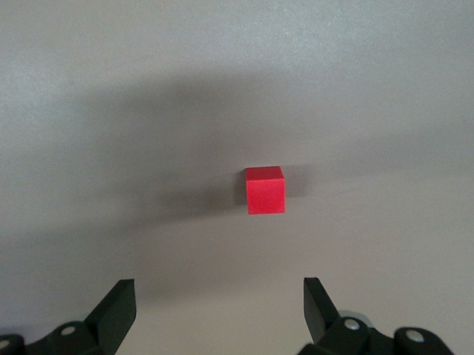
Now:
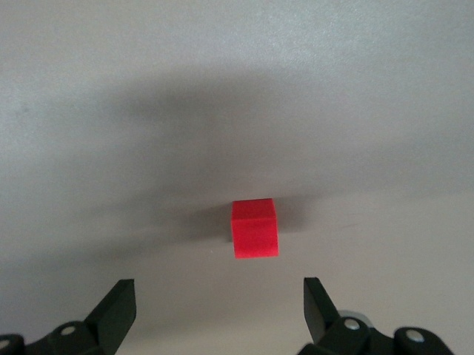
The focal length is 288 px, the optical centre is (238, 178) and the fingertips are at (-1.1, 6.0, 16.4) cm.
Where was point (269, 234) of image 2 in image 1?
[278, 193]
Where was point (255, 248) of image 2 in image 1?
[265, 205]
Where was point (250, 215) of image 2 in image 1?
[262, 177]
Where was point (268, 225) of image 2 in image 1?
[277, 185]
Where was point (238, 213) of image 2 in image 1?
[252, 175]
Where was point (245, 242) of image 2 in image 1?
[257, 200]
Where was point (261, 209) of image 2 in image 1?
[271, 173]
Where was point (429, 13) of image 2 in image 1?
[415, 11]
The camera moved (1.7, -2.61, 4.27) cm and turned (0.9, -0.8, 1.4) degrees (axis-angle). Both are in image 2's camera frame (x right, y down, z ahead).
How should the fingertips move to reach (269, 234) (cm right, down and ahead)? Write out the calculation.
Same point in image 1: (278, 193)
Lens distortion: small
Corrected for the turn = (278, 193) rotated by (-0.9, 0.8, -1.4) degrees = (283, 197)
Parallax in y = 197 - 234 = -37 px
Pixels from centre = 197 - 178 = 19 px
Depth = (focal length * move down - pixels from centre * move ahead) / parallax = (288 * (-2.61) - 19 * 4.27) / (-37) = (-751.68 - 81.13) / (-37) = -832.81 / (-37) = 22.5 cm
Right of the camera = (x - centre x) * depth / focal length = (269 - 238) * 22.5 / 288 = 2.4 cm
Down from the camera = (y - centre y) * depth / focal length = (234 - 178) * 22.5 / 288 = 4.4 cm
From the fingertips = (right, down, depth) - fingertips = (2.4, 4.4, 22.5) - (-1.1, 6.0, 16.4) = (3.5, -1.6, 6.1) cm
Between the fingers? no
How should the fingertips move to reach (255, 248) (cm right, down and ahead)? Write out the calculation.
Same point in image 1: (265, 205)
Lens distortion: small
Corrected for the turn = (265, 205) rotated by (-0.9, 0.8, -1.4) degrees = (270, 209)
Parallax in y = 209 - 248 = -39 px
Pixels from centre = 209 - 178 = 31 px
Depth = (focal length * move down - pixels from centre * move ahead) / parallax = (288 * (-2.61) - 31 * 4.27) / (-39) = (-751.68 - 132.37) / (-39) = -884.05 / (-39) = 22.7 cm
Right of the camera = (x - centre x) * depth / focal length = (255 - 238) * 22.7 / 288 = 1.3 cm
Down from the camera = (y - centre y) * depth / focal length = (248 - 178) * 22.7 / 288 = 5.5 cm
From the fingertips = (right, down, depth) - fingertips = (1.3, 5.5, 22.7) - (-1.1, 6.0, 16.4) = (2.4, -0.5, 6.3) cm
Between the fingers? no
